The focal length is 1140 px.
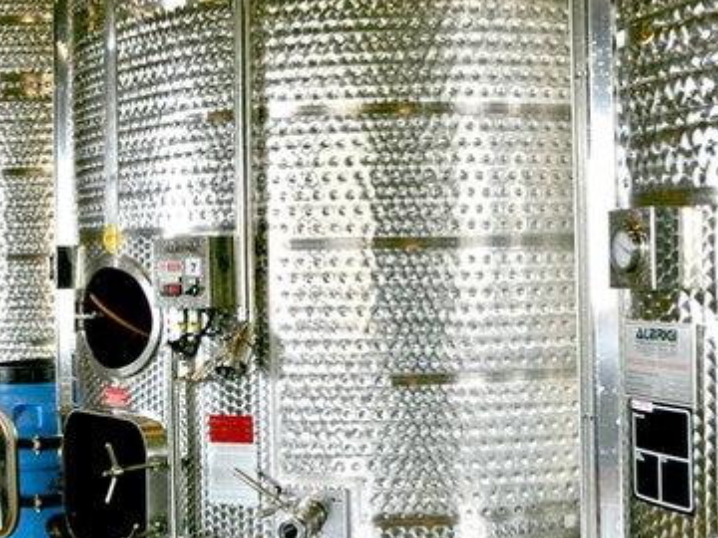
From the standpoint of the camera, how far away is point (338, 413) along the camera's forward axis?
13.4ft

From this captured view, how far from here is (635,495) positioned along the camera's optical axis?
10.7ft

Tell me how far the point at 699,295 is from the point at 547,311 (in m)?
1.16

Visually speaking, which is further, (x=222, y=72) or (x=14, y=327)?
(x=14, y=327)

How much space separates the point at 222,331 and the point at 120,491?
978mm

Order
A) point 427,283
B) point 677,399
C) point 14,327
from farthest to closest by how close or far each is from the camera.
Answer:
point 14,327
point 427,283
point 677,399

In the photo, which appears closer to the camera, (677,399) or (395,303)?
(677,399)

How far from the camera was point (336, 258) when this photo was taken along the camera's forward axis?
13.4 feet

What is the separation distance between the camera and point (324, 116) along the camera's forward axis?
4.13 m

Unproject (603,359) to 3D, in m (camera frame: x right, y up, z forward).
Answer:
(0.74, -0.28, 3.41)

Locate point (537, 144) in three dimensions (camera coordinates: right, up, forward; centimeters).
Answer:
(65, 45, 411)

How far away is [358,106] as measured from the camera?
410 centimetres

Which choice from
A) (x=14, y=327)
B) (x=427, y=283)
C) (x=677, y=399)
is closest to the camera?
(x=677, y=399)

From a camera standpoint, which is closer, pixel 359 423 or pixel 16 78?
pixel 359 423

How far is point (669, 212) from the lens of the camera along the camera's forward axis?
10.0 feet

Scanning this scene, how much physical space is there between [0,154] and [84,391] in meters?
2.43

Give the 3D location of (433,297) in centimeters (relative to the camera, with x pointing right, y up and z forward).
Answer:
(27, -10, 404)

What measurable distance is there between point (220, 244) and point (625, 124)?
5.21 feet

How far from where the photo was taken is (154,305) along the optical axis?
4.49m

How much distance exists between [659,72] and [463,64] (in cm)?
108

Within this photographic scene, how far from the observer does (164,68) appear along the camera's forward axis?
4504 millimetres

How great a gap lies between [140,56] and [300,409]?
157cm

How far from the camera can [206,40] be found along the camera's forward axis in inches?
172
